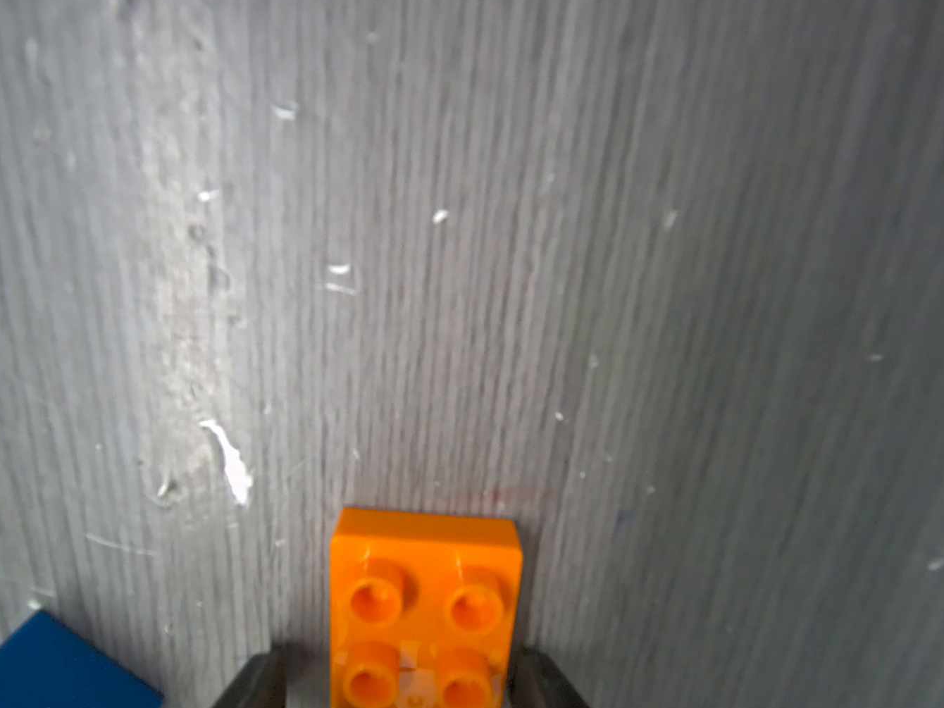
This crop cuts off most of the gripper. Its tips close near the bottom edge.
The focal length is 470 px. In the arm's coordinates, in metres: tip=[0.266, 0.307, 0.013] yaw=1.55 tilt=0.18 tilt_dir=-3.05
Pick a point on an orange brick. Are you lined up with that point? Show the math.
Orange brick: pixel (427, 580)
Where the gripper would land: (420, 675)
Gap right in the picture ≈ 0.000 m
Gap up in the picture ≈ 0.029 m
Picture right, in the arm's axes = (cos(yaw), sin(yaw)) = (cos(1.55), sin(1.55)) = (0.021, 1.000)
Picture up, in the arm's axes = (-sin(yaw), cos(yaw)) = (-1.000, 0.021)
Move = gap right × picture right + gap up × picture up = 0.000 × (0.021, 1.000) + 0.029 × (-1.000, 0.021) = (-0.029, 0.001) m
New position = tip + move = (0.266, 0.307) + (-0.029, 0.001) = (0.237, 0.308) m
Length of the move = √((-0.029)² + 0.001²) = 0.029 m
Lined up (within 0.02 m)? 0.029 ≥ 0.02, so no
